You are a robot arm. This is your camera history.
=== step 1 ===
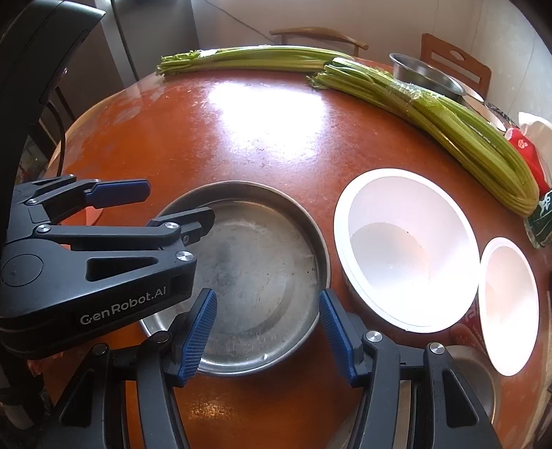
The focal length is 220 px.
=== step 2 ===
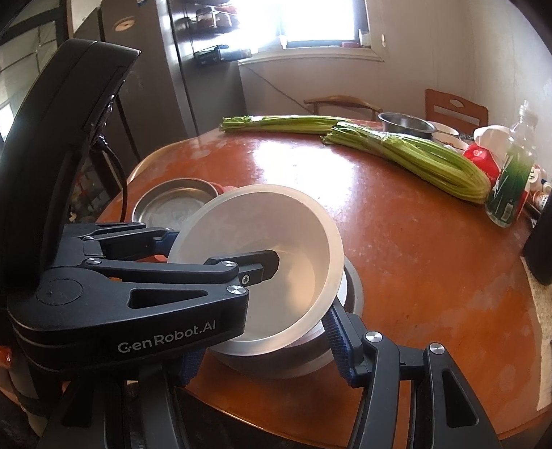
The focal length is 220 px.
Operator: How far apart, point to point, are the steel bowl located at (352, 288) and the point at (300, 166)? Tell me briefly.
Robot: Roughly 31.4 cm.
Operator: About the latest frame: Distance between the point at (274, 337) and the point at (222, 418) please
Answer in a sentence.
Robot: I'd say 13.2 cm.
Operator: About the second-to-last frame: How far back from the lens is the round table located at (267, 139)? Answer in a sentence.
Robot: The round table located at (267, 139) sits about 23.5 cm away.
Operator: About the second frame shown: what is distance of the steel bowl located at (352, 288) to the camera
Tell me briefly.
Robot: Maybe 17.9 cm.
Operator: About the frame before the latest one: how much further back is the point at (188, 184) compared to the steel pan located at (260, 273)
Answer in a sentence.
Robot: The point at (188, 184) is farther by 4.9 cm.
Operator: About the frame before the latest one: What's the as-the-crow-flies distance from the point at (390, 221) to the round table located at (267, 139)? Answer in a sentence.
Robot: I get 15.4 cm.
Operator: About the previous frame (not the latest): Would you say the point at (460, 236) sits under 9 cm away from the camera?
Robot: No.
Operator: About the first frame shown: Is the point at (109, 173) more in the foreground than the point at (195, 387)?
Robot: No.
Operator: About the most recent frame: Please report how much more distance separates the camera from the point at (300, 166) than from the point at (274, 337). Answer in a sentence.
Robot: It's 34.8 cm deeper.
